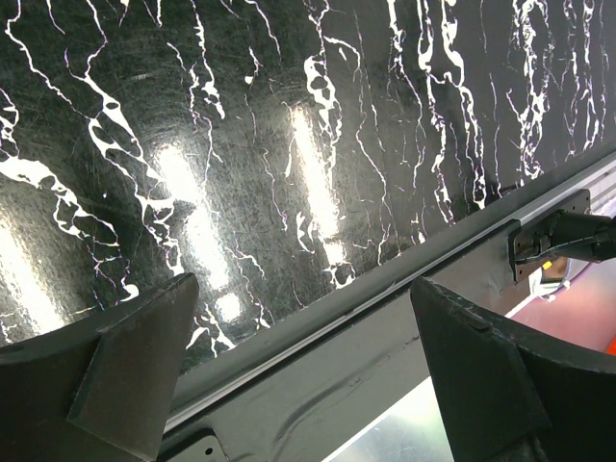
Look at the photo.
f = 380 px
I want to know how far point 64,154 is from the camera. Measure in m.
0.229 meters.
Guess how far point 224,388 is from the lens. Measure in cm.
31.5 centimeters.
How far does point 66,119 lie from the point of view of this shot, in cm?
About 22.6 centimeters from the camera.
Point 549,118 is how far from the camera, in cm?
Maybe 49.4 centimeters.
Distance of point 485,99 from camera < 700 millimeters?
Yes
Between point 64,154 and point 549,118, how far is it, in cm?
They're about 55.0 centimeters apart.
